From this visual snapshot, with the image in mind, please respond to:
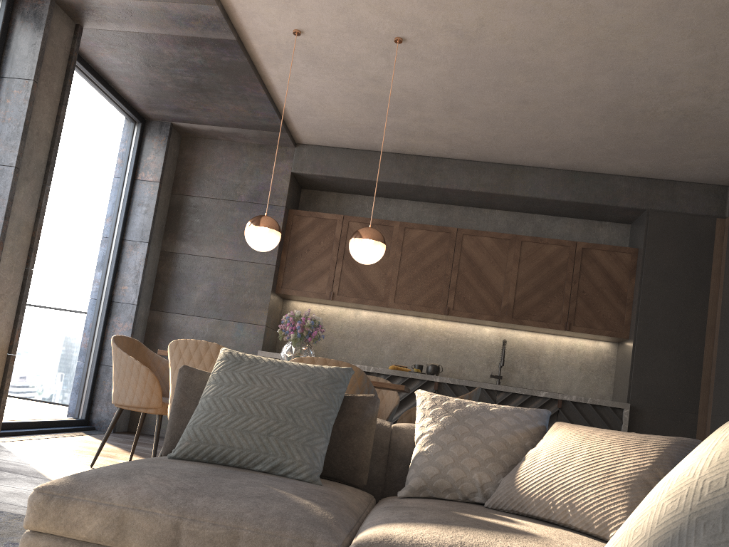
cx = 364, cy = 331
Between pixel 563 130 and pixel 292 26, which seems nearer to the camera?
pixel 292 26

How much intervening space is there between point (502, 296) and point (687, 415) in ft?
6.28

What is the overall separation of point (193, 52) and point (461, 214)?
3032 mm

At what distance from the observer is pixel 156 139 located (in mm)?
6073

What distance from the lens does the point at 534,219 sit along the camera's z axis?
6.39m

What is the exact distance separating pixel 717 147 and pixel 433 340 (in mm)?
2964

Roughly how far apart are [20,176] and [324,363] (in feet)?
8.59

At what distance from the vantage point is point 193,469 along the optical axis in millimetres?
1903

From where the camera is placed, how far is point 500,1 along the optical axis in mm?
3658

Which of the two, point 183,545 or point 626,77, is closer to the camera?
point 183,545

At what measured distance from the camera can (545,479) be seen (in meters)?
1.91

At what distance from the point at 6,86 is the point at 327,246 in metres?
2.99

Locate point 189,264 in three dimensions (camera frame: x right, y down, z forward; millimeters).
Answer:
(-1742, -660, 6240)

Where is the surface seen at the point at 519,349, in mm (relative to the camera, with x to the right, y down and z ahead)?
(1541, 181, 6256)

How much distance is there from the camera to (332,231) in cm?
626

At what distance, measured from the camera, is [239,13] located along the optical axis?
418 centimetres

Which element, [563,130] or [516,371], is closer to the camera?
[563,130]

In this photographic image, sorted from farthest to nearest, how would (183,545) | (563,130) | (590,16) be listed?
(563,130) > (590,16) > (183,545)

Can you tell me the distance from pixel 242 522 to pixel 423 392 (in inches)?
40.6

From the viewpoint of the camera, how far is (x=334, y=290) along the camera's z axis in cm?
618

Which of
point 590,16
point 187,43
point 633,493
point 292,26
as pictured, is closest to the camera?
point 633,493

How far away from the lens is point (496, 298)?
600 centimetres

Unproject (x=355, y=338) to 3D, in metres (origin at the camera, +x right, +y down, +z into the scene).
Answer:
(-0.09, 0.08, 6.46)
